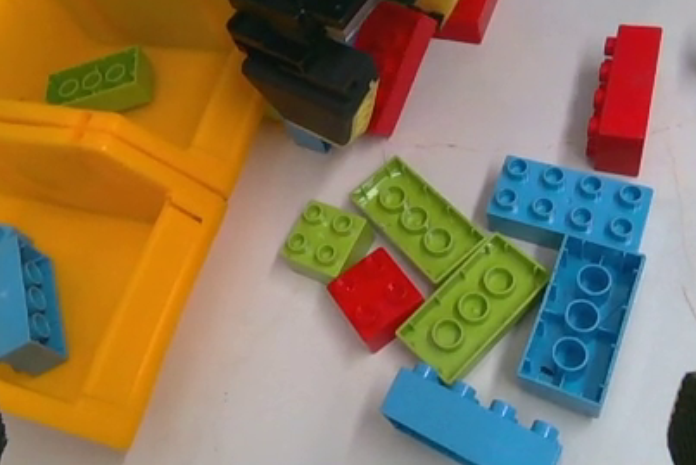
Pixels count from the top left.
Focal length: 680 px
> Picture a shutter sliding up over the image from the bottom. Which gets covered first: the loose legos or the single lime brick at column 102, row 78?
The loose legos
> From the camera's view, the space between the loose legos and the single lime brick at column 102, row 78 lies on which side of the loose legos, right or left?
Left
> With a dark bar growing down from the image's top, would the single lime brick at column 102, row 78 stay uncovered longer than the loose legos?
No
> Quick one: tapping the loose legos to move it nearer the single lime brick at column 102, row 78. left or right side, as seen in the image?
Right
